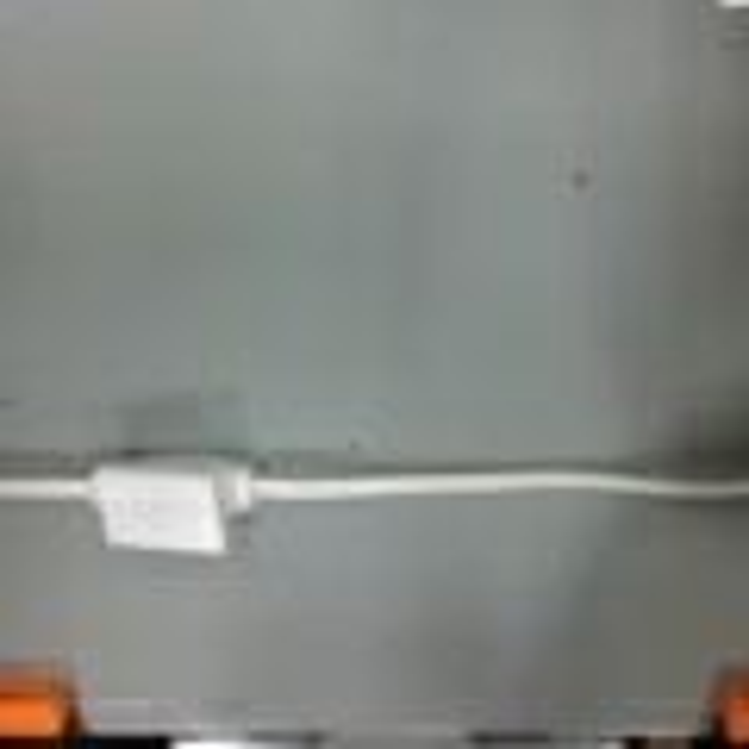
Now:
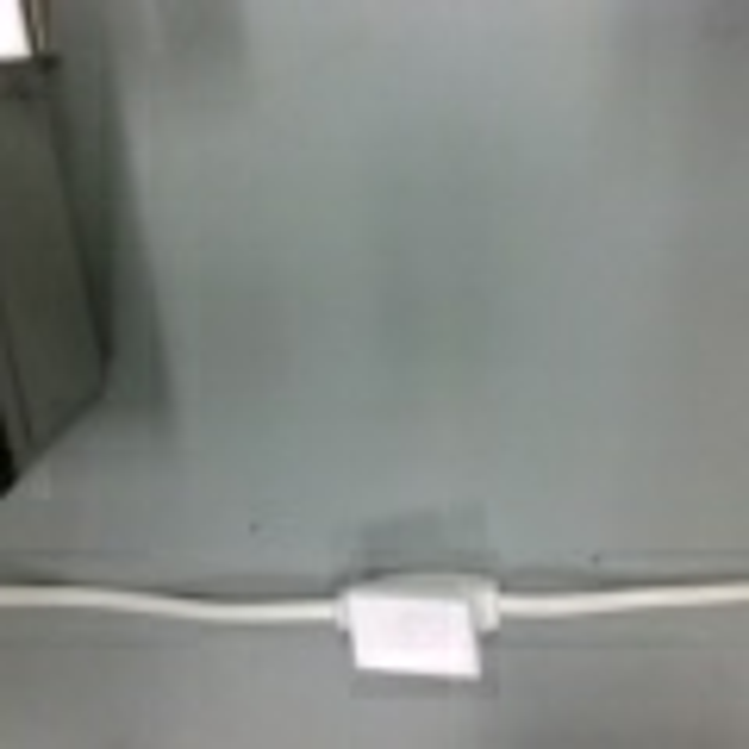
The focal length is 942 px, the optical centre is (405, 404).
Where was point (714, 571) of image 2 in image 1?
[464, 461]
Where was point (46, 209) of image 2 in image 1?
out of view
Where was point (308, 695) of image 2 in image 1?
[68, 575]
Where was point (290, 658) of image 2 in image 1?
[48, 537]
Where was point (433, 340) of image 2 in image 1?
[188, 213]
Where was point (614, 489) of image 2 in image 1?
[370, 377]
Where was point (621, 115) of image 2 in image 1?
out of view
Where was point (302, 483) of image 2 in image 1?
[55, 357]
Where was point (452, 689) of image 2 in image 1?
[214, 572]
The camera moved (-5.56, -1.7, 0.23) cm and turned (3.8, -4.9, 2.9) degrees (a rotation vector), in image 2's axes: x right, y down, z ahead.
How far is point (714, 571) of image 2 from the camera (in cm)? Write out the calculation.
In image 1: (464, 461)
Lens distortion: small
Without the rotation = (464, 461) rotated by (-3.8, 4.9, -2.9) degrees = (551, 520)
Disparity in x = 551 - 714 = -163 px
Pixels from centre = 551 - 405 = 146 px
Depth = (focal length * move right - pixels from centre * move ahead) / disparity = (942 * (-5.56) - 146 * 0.23) / (-163) = (-5237.52 - 33.58) / (-163) = -5271.1 / (-163) = 32.3 cm
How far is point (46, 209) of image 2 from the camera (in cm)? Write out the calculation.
In image 1: out of view, so can't triangulate
Estimated depth: about 28.7 cm
